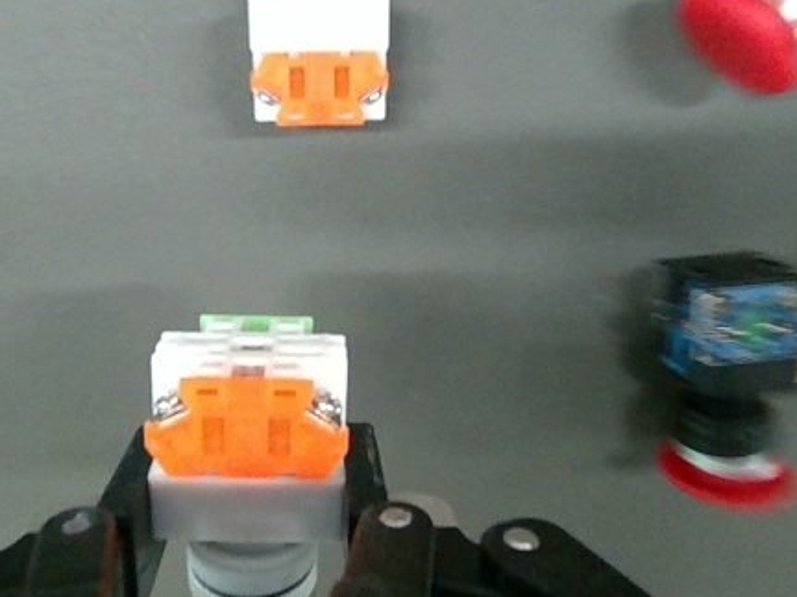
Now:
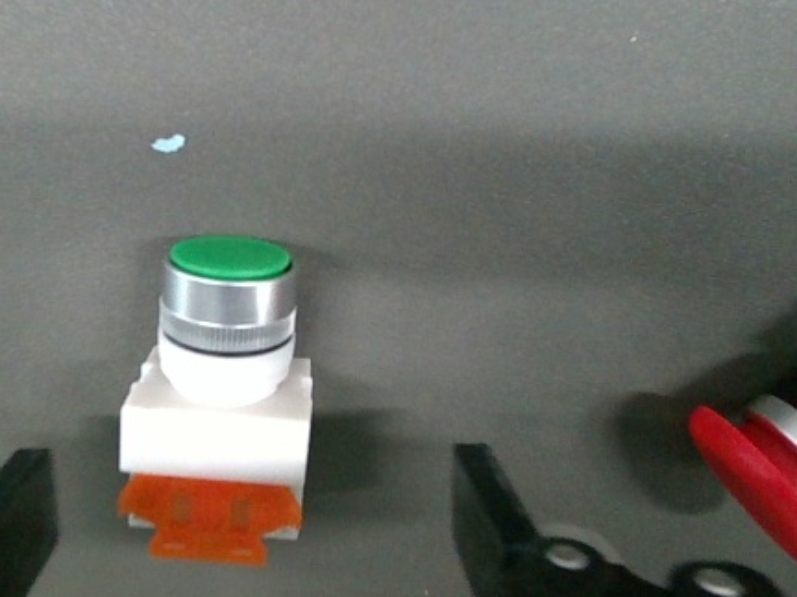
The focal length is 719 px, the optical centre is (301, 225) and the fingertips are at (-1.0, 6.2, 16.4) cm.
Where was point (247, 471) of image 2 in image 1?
[344, 43]
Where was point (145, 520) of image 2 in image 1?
[271, 94]
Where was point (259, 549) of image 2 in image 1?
[358, 111]
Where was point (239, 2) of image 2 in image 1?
out of view
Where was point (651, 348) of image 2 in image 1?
out of view
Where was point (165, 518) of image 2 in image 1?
[286, 91]
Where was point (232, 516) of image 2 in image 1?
[335, 83]
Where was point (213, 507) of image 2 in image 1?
[321, 76]
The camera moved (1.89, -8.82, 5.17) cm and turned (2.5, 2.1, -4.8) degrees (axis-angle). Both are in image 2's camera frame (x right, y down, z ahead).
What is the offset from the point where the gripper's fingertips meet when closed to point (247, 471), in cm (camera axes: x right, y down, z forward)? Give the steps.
In image 1: (344, 43)
Lens distortion: small
Corrected for the turn = (344, 43) rotated by (-2.5, -2.1, 4.8) degrees = (331, 79)
Disparity in y = 79 - 471 = -392 px
Pixels from centre = 79 - 225 = -146 px
Depth = (focal length * move down - pixels from centre * move ahead) / disparity = (719 * (-8.82) - (-146) * 5.17) / (-392) = (-6341.58 - (-754.82)) / (-392) = -5586.76 / (-392) = 14.3 cm
Right of the camera = (x - centre x) * depth / focal length = (247 - 301) * 14.3 / 719 = -1.1 cm
Down from the camera = (y - centre y) * depth / focal length = (471 - 225) * 14.3 / 719 = 4.9 cm
Offset = (right, down, depth) - fingertips = (-1.1, 4.9, 14.3) - (-1.0, 6.2, 16.4) = (-0.1, -1.3, -2.1) cm
Between the fingers? maybe
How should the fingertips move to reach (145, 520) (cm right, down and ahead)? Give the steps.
In image 1: (271, 94)
Lens distortion: small
Corrected for the turn = (271, 94) rotated by (-2.5, -2.1, 4.8) degrees = (255, 123)
Disparity in y = 123 - 520 = -397 px
Pixels from centre = 123 - 225 = -102 px
Depth = (focal length * move down - pixels from centre * move ahead) / disparity = (719 * (-8.82) - (-102) * 5.17) / (-397) = (-6341.58 - (-527.34)) / (-397) = -5814.24 / (-397) = 14.6 cm
Right of the camera = (x - centre x) * depth / focal length = (145 - 301) * 14.6 / 719 = -3.2 cm
Down from the camera = (y - centre y) * depth / focal length = (520 - 225) * 14.6 / 719 = 6.0 cm
Offset = (right, down, depth) - fingertips = (-3.2, 6.0, 14.6) - (-1.0, 6.2, 16.4) = (-2.2, -0.2, -1.8) cm
Between the fingers? maybe
